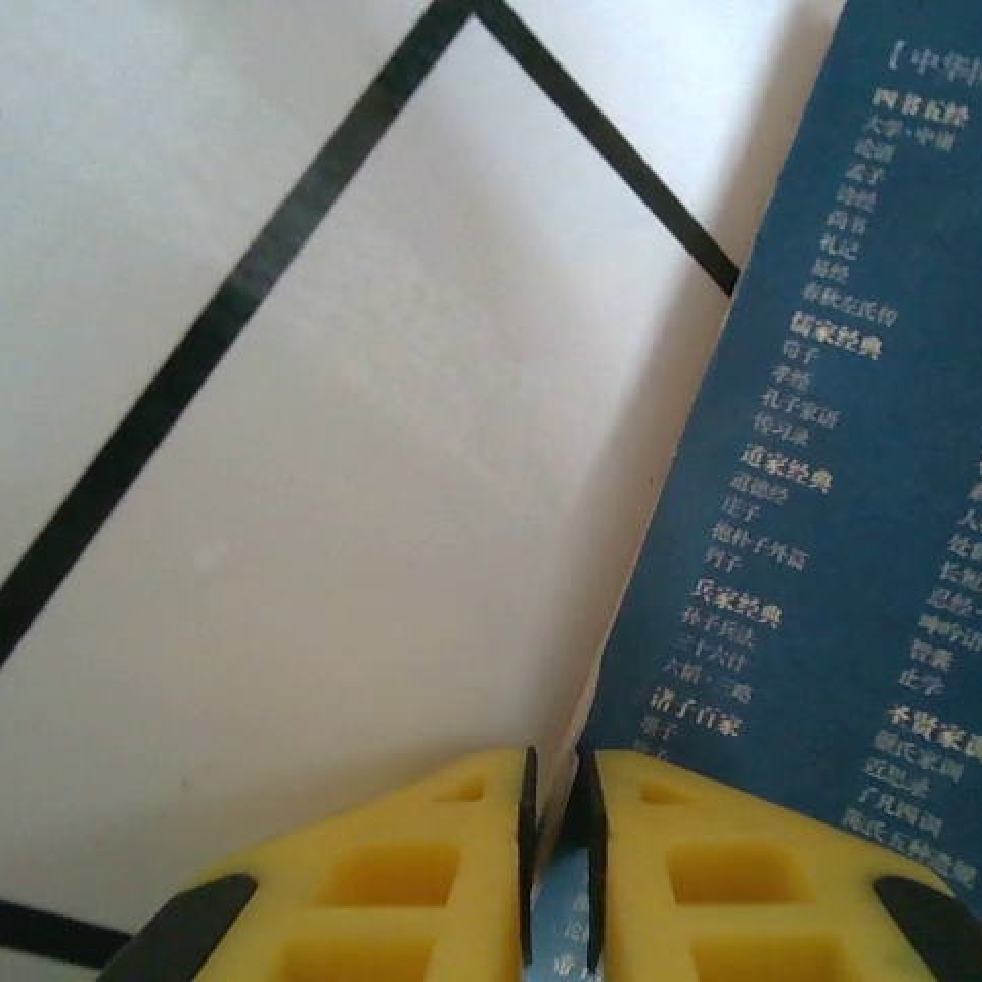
left/right + up/down from the gripper's centerline to the thin blue book
(Unit: mm) Digits only. Count right and up as positive.
Answer:
38, 23
